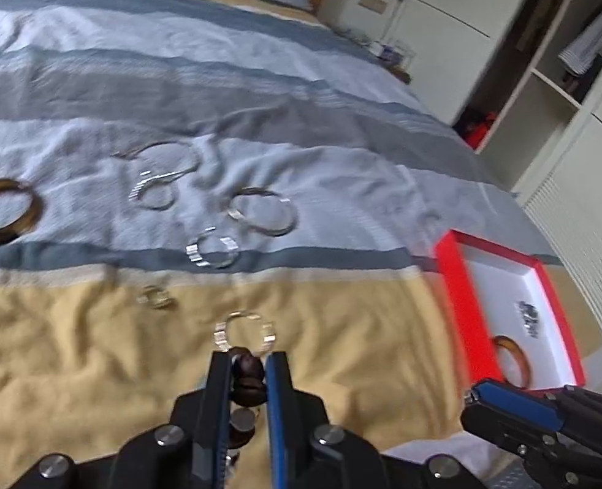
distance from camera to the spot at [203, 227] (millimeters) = 321
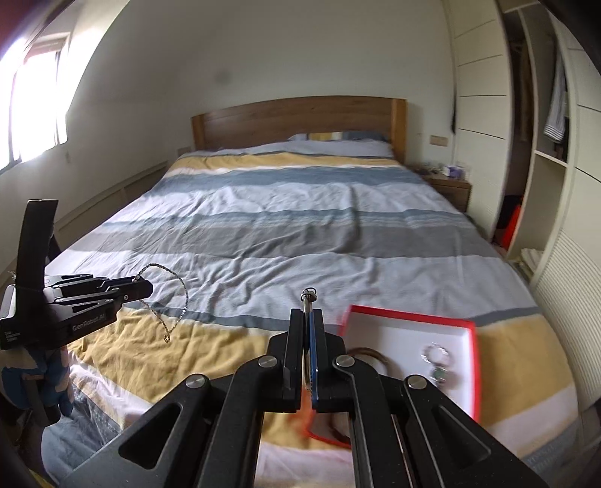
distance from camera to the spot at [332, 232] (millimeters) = 593
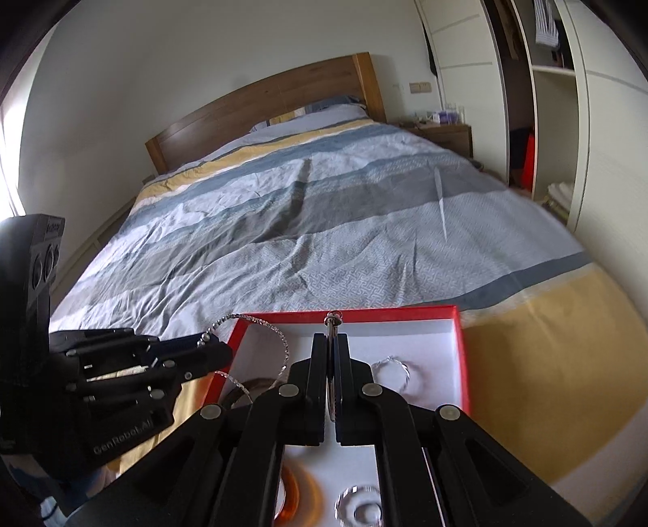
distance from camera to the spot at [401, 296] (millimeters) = 239
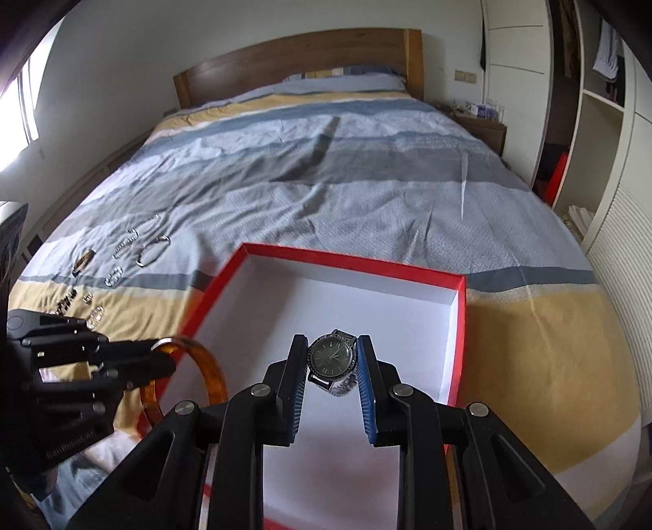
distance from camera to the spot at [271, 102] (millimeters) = 1093
